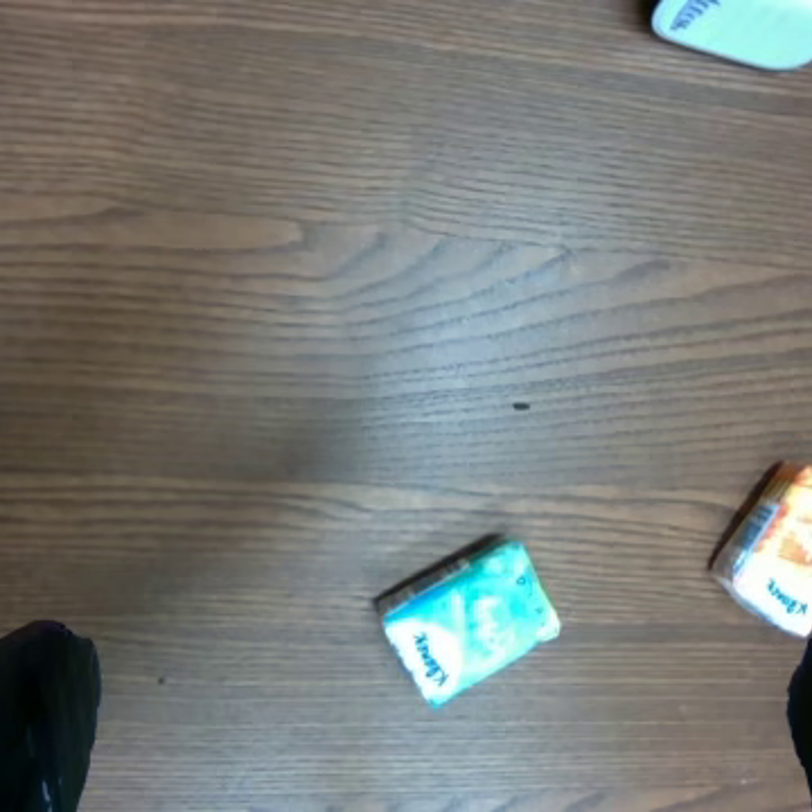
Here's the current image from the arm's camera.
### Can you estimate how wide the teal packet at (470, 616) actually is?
7.2cm or so.

